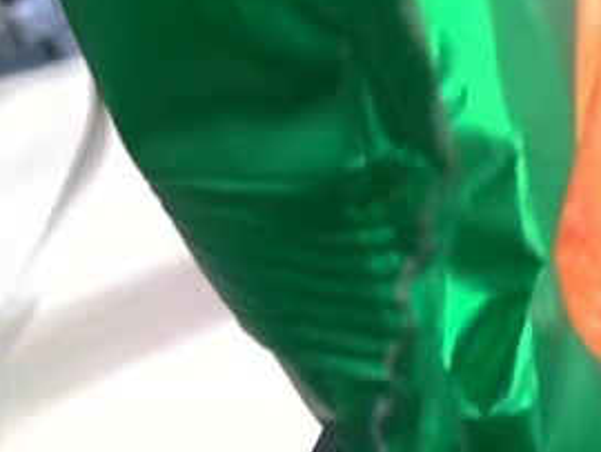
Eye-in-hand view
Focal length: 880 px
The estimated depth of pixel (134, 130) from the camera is 6 centimetres.
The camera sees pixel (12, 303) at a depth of 48 centimetres.
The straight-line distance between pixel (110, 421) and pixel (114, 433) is 1 centimetre.
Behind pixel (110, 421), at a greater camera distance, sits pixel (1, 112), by 36 centimetres.
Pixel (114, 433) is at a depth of 38 centimetres.
